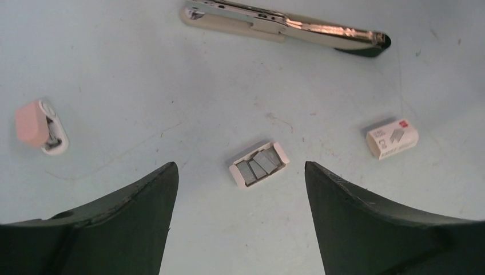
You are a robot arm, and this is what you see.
Please work out how wide the small white box at (391, 138) is. 3.7 centimeters.
What is the depth value of the small pale stapler? 33.7 centimeters.
From the camera, how far is the small white box at (391, 138)? 29.3 centimeters.
